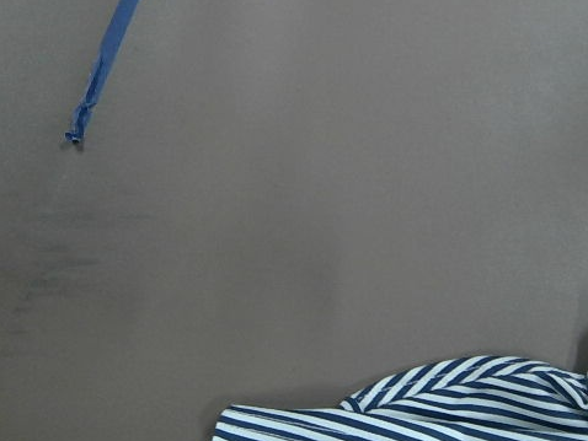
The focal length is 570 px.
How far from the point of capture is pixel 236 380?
10.28 inches

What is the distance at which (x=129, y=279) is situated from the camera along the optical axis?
0.900ft

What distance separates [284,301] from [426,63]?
157mm

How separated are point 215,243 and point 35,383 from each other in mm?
98

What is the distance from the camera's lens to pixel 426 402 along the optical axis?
0.849 ft

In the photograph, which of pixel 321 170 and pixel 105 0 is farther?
pixel 105 0

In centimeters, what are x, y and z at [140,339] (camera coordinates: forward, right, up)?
(26.6, -6.9, -5.4)

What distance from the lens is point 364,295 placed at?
0.275 meters

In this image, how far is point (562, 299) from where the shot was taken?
27.7cm

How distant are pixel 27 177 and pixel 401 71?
0.202 metres

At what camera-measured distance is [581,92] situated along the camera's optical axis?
316 millimetres

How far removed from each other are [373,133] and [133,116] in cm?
12.5

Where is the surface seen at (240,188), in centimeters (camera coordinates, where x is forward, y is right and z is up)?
(29.0, -2.7, 1.6)

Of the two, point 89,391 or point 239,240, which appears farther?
point 239,240

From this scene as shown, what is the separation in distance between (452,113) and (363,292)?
11.3 cm

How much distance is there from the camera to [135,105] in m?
0.303

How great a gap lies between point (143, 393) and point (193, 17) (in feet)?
0.657

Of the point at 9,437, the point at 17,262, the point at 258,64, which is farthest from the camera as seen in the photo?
the point at 258,64

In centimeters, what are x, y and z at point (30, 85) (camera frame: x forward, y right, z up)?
(30.5, -13.7, 7.0)

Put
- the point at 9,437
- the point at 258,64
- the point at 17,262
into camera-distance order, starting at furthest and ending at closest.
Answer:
1. the point at 258,64
2. the point at 17,262
3. the point at 9,437

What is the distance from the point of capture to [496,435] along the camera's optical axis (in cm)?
25.1

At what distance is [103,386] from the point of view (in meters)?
0.259

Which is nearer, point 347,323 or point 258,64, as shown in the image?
point 347,323
